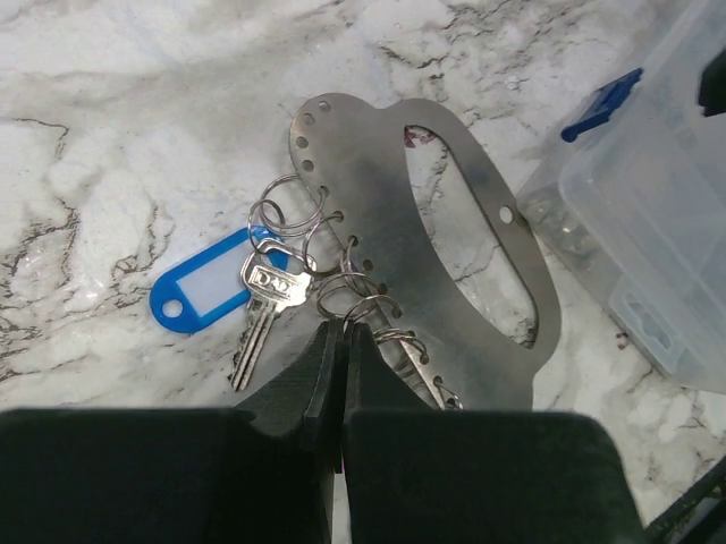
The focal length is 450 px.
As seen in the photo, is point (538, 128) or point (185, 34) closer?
point (185, 34)

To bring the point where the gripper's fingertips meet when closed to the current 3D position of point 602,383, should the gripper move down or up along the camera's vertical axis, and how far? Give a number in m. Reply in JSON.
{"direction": "down", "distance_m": 0.030}

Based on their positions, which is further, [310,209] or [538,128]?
[538,128]

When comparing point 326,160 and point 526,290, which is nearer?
point 326,160

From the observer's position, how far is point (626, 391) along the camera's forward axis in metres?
0.209

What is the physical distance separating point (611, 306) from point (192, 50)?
0.647ft

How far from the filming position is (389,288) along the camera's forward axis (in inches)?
6.68

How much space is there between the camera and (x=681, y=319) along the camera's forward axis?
17.2 centimetres

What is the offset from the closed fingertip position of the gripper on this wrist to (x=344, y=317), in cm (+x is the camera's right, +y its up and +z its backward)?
(-0.2, 0.4, -1.4)

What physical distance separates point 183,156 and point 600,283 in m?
0.173

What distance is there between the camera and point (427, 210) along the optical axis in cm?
18.0

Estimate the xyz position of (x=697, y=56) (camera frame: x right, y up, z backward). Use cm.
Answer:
(13.8, 9.3, -18.4)

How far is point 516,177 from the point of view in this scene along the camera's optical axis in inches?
7.72

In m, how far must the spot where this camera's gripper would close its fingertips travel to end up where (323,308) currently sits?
0.018

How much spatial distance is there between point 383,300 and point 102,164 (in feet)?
0.347

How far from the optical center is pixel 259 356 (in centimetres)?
15.5

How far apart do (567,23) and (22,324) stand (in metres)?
0.256

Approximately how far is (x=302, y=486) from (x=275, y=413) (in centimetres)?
1.7

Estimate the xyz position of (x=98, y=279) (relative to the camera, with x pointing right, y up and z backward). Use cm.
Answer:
(-8.6, -0.1, -14.1)

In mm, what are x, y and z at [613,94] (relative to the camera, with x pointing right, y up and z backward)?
(93, 69, -165)

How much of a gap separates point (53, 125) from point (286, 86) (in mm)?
77

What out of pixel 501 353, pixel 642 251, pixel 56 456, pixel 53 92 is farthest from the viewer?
pixel 501 353

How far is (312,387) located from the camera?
9.1cm

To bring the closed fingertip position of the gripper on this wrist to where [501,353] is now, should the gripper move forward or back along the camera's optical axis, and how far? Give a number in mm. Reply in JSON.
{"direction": "forward", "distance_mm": 36}

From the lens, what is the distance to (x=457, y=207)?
0.607 ft

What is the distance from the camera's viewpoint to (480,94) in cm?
19.3

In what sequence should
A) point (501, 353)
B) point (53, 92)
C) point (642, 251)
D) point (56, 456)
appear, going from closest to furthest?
1. point (56, 456)
2. point (53, 92)
3. point (642, 251)
4. point (501, 353)
